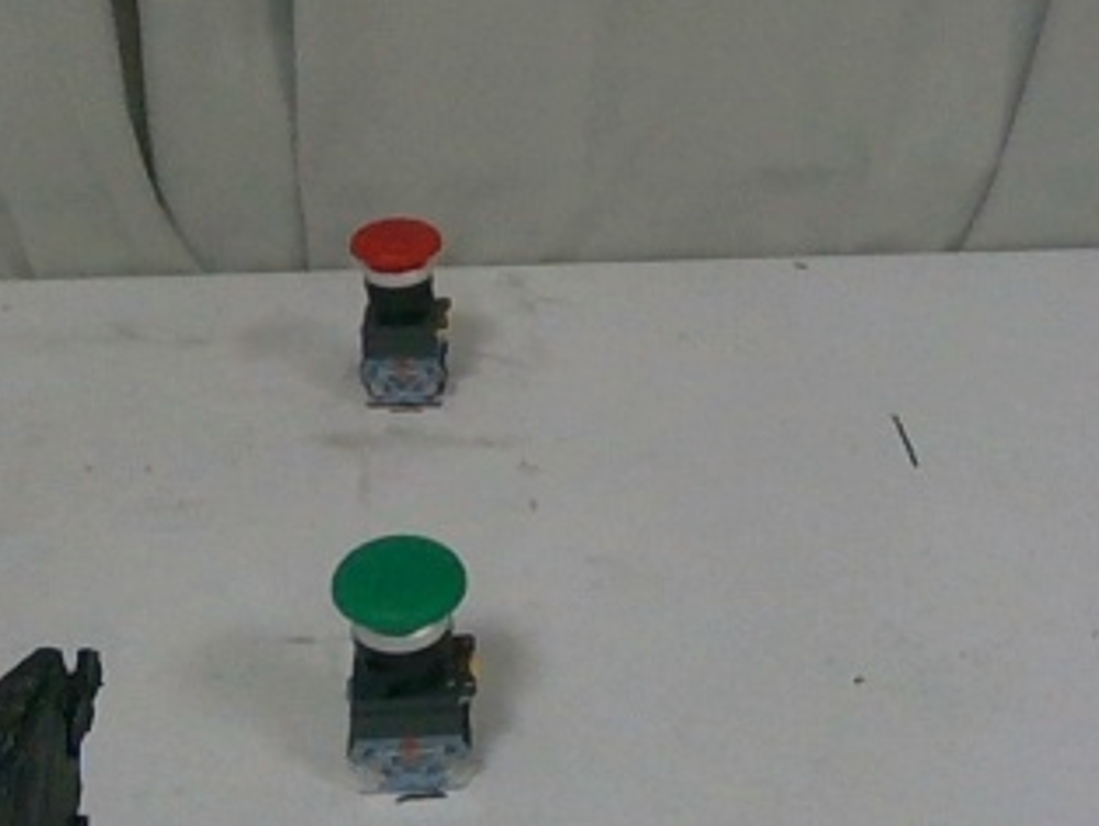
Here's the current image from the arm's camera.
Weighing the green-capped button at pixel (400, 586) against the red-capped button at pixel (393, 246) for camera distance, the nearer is the green-capped button.
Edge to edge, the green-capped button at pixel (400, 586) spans 4 centimeters.
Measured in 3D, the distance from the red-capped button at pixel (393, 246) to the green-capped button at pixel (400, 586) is 21 centimeters.
